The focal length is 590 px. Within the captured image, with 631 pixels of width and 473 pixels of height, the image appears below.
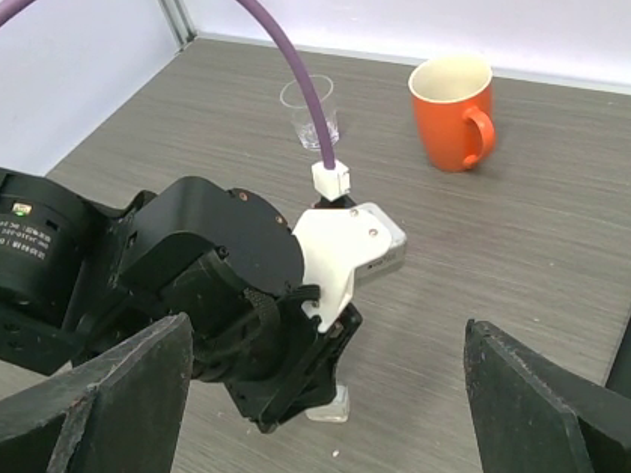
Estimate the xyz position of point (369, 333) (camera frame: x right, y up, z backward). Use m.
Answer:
(0.050, -0.089, -0.533)

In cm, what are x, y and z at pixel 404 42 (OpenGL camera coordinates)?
(12.5, 26.9, -83.2)

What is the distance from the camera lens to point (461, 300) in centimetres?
53.3

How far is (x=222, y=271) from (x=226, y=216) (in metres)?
0.026

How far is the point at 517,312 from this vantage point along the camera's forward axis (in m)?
0.510

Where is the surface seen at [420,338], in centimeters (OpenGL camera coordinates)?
(9.3, -9.0, -51.6)

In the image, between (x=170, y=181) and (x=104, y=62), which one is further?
(x=104, y=62)

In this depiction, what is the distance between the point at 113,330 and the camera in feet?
0.893

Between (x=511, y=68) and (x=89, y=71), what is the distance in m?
0.626

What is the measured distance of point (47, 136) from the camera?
35.47 inches

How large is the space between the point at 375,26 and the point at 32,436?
83.7 cm

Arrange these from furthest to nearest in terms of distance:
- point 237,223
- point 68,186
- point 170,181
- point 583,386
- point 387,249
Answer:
point 68,186
point 170,181
point 387,249
point 237,223
point 583,386

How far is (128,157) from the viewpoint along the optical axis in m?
0.814

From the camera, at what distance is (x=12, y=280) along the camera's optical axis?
241 millimetres

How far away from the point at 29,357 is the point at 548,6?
662mm

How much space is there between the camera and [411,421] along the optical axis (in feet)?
1.534

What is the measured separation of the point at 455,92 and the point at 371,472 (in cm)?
39.4

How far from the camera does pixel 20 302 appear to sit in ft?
0.806

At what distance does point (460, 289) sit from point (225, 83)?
1.686 ft

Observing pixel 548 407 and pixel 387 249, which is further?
pixel 387 249

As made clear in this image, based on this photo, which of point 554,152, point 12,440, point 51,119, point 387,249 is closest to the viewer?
point 12,440

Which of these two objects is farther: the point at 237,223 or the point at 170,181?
the point at 170,181

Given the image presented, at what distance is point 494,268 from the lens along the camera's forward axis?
547mm
